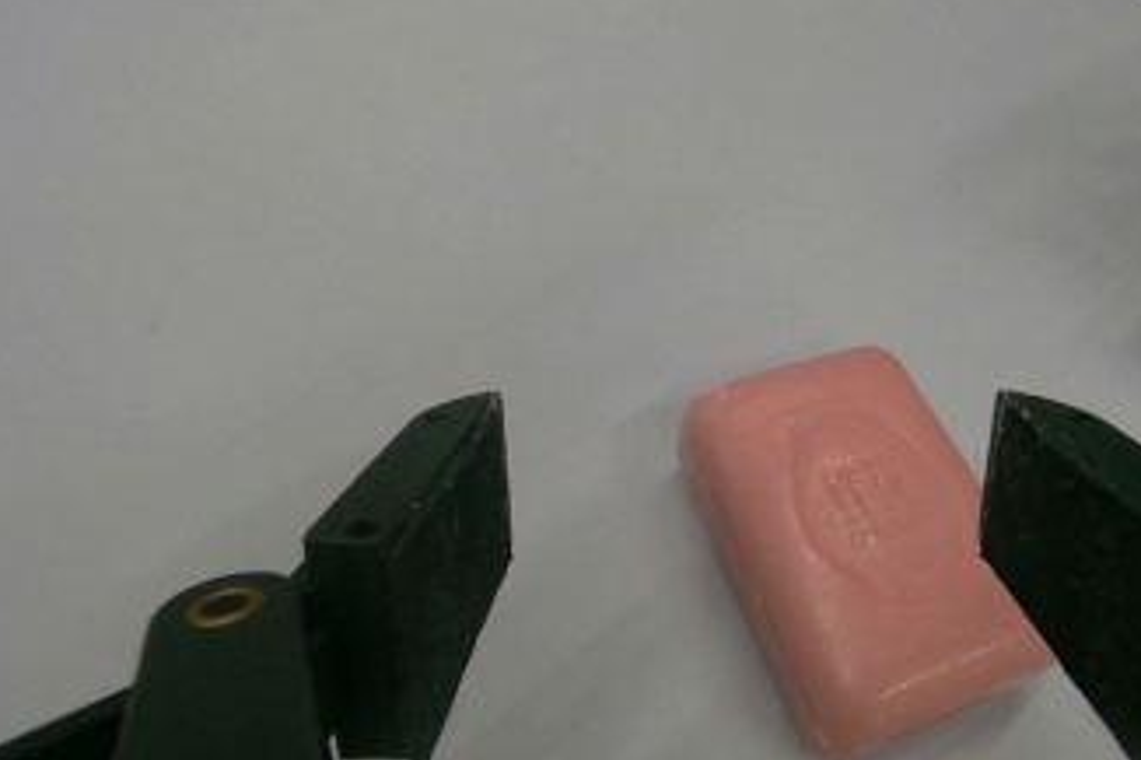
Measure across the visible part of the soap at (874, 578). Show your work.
Actual span ≈ 7.4 cm
Edge pixels: (782, 370), (937, 719)
Span in pixels = √((937 − 782)² + (719 − 370)²) = 382 px
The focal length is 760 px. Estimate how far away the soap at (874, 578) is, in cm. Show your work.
Distance = focal length × actual span ÷ span in pixels = 760 × 7.4 ÷ 382 = 14.7 cm
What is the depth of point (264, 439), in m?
0.178
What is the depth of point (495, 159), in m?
0.240
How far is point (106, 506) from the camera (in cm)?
16.6
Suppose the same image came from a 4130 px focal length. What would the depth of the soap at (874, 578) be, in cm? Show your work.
Distance = focal length × actual span ÷ span in pixels = 4130 × 7.4 ÷ 382 = 80.0 cm
